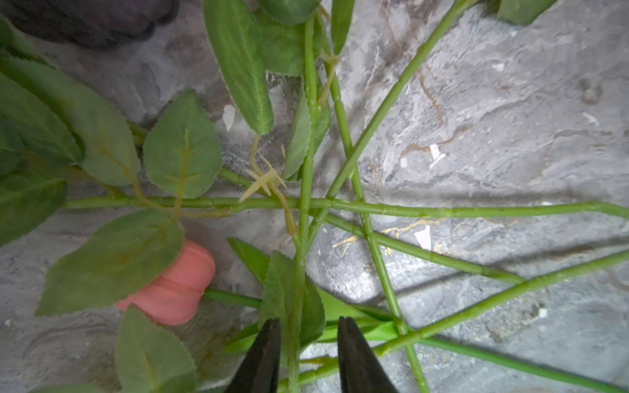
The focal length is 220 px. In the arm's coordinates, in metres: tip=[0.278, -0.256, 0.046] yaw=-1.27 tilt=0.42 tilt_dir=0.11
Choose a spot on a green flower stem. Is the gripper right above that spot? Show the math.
Green flower stem: at (558, 277)
Spot straight below the gripper: (307, 312)
Gap right in the picture: about 0.162 m
Gap up in the picture: about 0.002 m
Picture right, in the arm's axes = (cos(yaw), sin(yaw)) = (cos(-1.27), sin(-1.27)) = (0.296, -0.955)
Picture up, in the arm's axes = (-sin(yaw), cos(yaw)) = (0.955, 0.296)
Move = gap right * picture right + gap up * picture up = 0.162 * (0.296, -0.955) + 0.002 * (0.955, 0.296) = (0.050, -0.154) m
New position = tip + move = (0.278, -0.256) + (0.050, -0.154) = (0.328, -0.410) m
Length of the move = sqrt(0.050^2 + (-0.154)^2) = 0.162 m
Lined up (within 0.02 m)? 0.162 >= 0.02, so no
